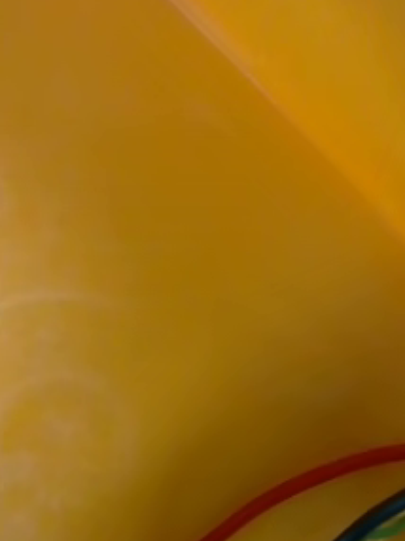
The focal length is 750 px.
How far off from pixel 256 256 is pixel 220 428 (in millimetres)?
21

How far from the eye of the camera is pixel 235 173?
0.086 m

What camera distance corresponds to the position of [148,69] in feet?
0.278

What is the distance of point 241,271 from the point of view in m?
0.088

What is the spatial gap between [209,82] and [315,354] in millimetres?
33

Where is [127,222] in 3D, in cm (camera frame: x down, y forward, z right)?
(-0.5, 8.7, -0.9)

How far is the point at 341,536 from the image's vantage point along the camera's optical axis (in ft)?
0.295

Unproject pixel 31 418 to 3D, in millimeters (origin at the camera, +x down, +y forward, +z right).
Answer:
(18, 90, -21)

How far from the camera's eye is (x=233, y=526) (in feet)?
0.301

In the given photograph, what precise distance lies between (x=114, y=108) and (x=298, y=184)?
0.022 m

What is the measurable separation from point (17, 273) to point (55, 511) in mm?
30

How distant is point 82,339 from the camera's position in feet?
0.291

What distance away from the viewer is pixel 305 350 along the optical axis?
89mm

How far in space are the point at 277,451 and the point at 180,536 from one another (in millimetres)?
17

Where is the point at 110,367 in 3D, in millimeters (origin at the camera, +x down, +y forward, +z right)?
(12, 89, -11)

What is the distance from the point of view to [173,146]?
86mm

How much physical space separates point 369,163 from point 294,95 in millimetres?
11

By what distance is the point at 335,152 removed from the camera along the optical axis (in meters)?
0.085
